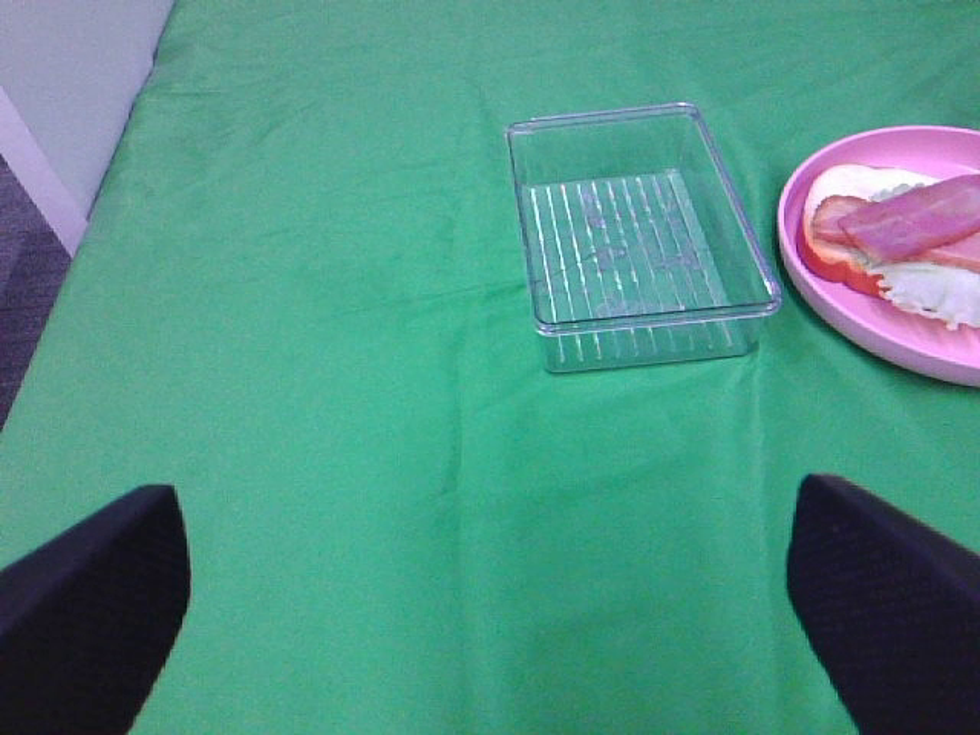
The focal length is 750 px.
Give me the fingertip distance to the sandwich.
16.4 inches
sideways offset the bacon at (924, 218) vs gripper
right: 10.2 inches
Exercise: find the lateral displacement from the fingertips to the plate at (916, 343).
right: 9.7 inches
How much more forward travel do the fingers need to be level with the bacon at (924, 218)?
13.1 inches
